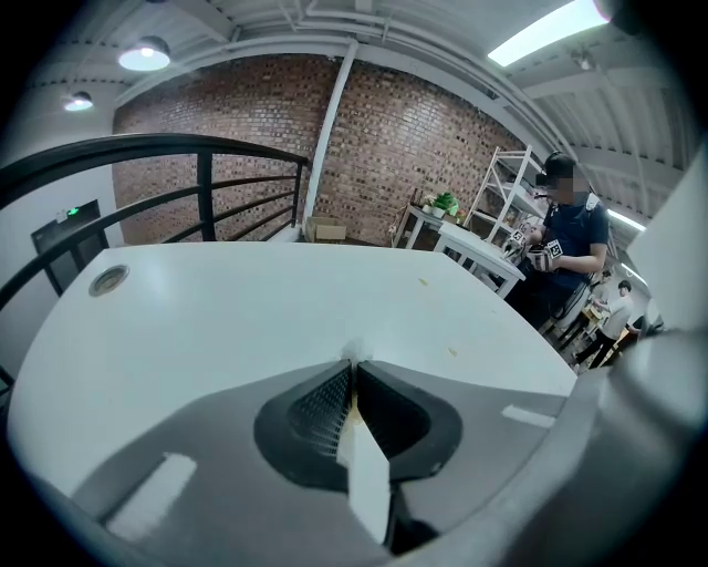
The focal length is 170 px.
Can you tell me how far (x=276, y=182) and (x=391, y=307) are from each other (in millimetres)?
2450

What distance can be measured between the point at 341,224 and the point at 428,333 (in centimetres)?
222.2

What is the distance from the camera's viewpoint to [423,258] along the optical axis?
0.39m

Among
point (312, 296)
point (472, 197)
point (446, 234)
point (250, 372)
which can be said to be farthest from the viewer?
point (472, 197)

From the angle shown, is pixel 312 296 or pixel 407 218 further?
pixel 407 218

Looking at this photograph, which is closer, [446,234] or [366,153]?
[446,234]

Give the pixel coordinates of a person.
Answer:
(564,237)

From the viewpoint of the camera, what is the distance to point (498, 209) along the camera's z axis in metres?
1.97

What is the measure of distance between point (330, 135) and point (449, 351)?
2376 mm

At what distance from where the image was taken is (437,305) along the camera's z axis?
238mm

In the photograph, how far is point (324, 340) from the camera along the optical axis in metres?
0.14

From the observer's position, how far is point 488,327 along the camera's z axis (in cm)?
22.5

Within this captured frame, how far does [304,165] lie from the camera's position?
1827mm

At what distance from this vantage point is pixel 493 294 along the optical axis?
34.8cm

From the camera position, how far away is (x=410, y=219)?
83.39 inches

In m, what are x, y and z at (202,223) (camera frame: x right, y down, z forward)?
(-0.751, -0.289, 0.642)

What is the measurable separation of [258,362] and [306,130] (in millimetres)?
2448

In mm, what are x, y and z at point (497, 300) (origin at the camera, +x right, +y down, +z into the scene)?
(337, 46, 323)
